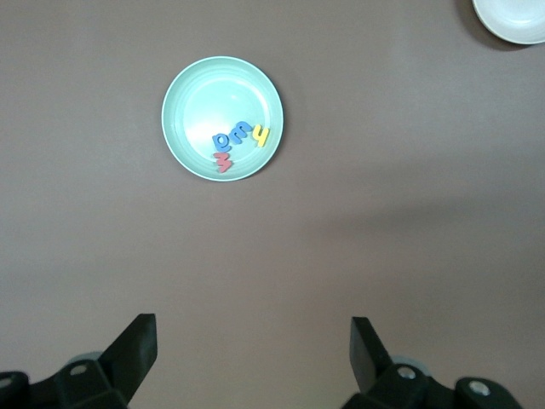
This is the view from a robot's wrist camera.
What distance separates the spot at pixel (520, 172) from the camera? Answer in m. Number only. 0.58
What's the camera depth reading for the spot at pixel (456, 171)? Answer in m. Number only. 0.58
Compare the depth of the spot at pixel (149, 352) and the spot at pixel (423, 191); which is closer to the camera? spot at pixel (149, 352)
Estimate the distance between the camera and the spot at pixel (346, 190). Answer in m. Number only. 0.58
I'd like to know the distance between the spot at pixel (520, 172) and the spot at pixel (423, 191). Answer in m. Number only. 0.17
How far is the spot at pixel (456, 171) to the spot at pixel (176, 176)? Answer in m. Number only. 0.49
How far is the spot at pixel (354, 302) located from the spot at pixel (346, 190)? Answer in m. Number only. 0.21
